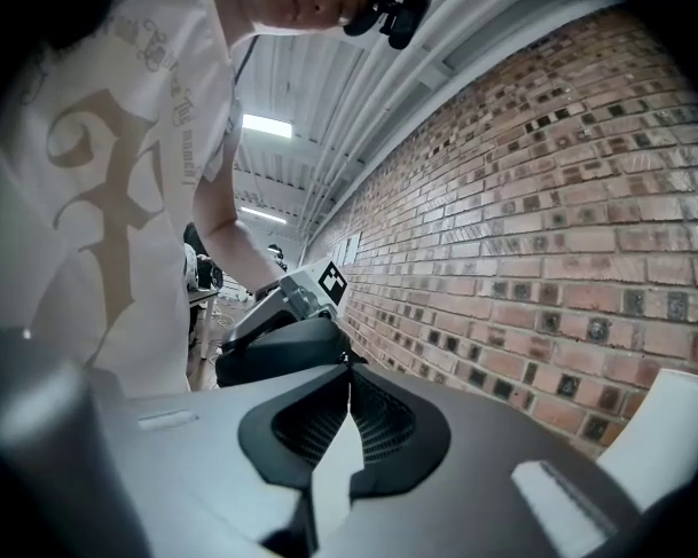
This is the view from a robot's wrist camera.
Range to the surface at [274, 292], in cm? 20.0 cm
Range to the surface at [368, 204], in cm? 154.1 cm
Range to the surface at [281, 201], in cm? 394.8 cm
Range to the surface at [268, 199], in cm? 395.6 cm
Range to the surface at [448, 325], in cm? 51.1 cm
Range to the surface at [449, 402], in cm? 5.9 cm
